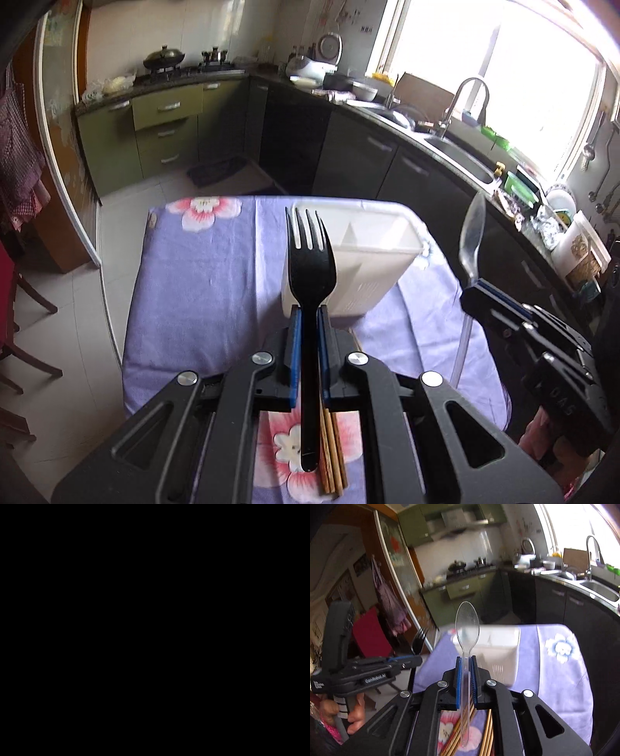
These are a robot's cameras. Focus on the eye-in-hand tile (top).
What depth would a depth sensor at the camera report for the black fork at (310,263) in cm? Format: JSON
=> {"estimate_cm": 12.7}
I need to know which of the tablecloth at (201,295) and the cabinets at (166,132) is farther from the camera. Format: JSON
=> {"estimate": "cabinets"}
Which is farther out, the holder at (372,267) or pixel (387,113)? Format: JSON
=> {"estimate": "pixel (387,113)"}
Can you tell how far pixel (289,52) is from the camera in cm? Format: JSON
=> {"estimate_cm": 150.0}
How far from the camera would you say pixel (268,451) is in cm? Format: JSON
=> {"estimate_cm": 20.2}
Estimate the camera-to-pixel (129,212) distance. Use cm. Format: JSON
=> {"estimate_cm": 130.2}
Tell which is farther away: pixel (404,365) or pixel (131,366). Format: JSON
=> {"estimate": "pixel (404,365)"}
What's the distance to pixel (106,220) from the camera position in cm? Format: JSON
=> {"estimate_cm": 121.4}
